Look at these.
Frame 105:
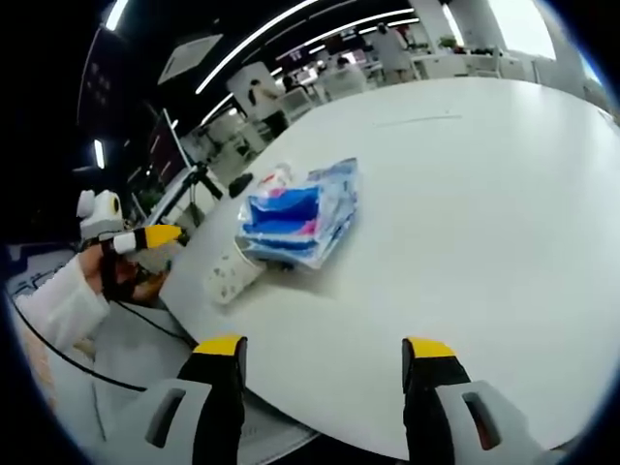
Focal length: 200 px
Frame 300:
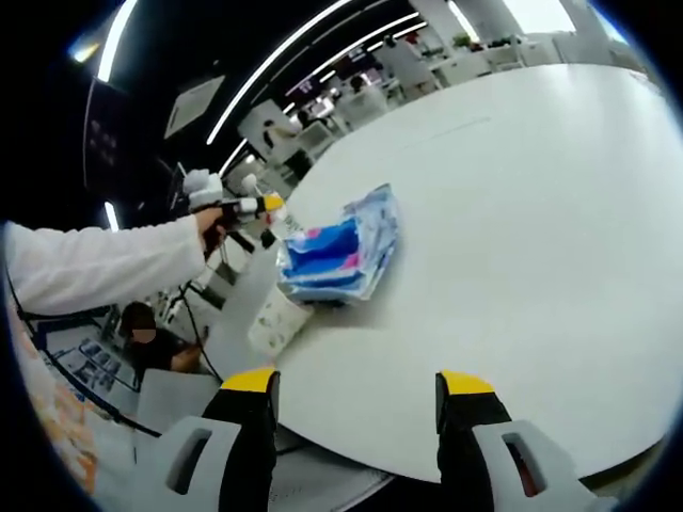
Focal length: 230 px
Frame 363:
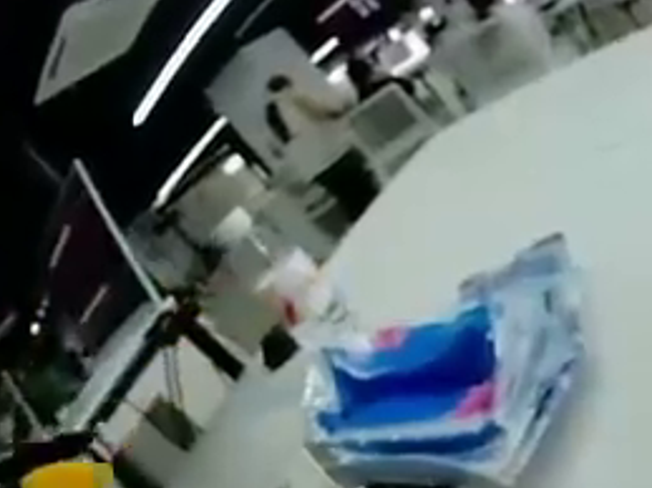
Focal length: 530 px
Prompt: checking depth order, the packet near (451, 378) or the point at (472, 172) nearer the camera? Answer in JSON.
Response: {"estimate": "packet near (451, 378)"}

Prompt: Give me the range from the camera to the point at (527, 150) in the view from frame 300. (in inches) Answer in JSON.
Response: {"estimate_in": 8.8}

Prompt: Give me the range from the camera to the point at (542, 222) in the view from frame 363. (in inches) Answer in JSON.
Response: {"estimate_in": 17.9}

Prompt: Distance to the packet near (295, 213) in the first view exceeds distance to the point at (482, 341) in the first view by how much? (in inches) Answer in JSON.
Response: {"estimate_in": 5.9}

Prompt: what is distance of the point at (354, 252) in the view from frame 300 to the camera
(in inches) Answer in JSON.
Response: {"estimate_in": 10.5}

